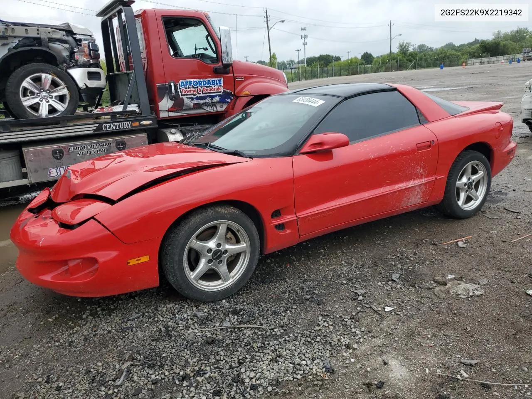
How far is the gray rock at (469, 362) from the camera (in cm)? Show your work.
Opposite edges: (460, 361), (479, 362)
Physical size ~ 10.5 cm
Size in the image = sqrt((479 - 460)**2 + (362 - 361)**2) = 19 px
Focal length ~ 410 px
Distance from the camera = focal length * physical size / size in the image = 410 * 10.5 / 19 = 226.6 cm
